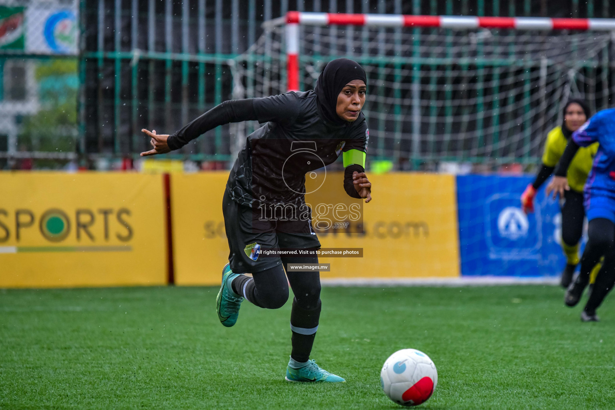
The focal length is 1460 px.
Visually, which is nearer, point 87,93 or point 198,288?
point 198,288

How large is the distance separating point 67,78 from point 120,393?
55.1 feet

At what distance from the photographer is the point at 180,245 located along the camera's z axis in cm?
1880

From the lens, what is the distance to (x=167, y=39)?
86.1ft

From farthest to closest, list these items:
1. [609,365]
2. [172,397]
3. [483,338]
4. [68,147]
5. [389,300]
[68,147] → [389,300] → [483,338] → [609,365] → [172,397]

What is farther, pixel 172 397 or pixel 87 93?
pixel 87 93

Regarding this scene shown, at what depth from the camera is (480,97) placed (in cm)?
2683

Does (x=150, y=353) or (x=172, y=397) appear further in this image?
(x=150, y=353)

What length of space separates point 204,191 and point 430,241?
10.6 ft

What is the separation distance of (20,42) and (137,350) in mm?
13805

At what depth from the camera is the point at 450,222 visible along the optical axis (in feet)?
66.9

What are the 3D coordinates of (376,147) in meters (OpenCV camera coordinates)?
(1.28, -1.07, 27.17)

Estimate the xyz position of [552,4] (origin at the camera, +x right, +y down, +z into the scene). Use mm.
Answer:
(4776, -3903, 28500)

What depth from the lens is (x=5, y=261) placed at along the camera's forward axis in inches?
703

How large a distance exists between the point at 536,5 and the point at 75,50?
32.8 feet

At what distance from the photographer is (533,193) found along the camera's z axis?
14562 mm

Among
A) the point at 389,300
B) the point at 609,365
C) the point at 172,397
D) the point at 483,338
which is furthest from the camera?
the point at 389,300

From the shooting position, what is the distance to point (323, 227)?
61.4 feet

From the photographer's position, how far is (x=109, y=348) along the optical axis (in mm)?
10219

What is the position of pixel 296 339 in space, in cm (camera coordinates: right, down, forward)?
(-6, 76, 828)

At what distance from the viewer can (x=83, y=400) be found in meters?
7.15

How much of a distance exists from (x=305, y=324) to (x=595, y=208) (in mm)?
4567

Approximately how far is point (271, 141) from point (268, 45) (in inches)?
644
